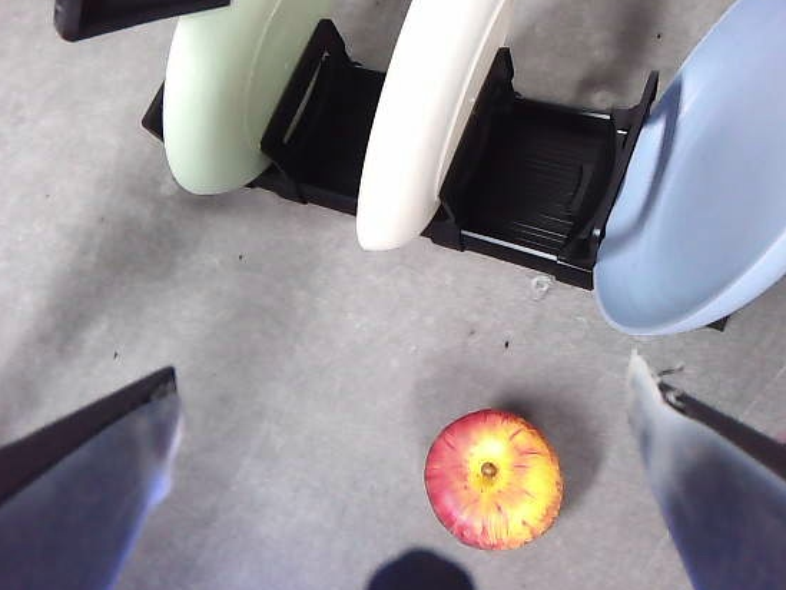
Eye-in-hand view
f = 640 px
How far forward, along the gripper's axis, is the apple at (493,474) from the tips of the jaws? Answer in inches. 5.9 in
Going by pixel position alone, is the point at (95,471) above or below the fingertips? Below
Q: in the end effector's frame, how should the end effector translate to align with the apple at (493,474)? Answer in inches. Right: 1.7 in / down: 5.8 in
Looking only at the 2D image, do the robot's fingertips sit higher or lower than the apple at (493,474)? Higher
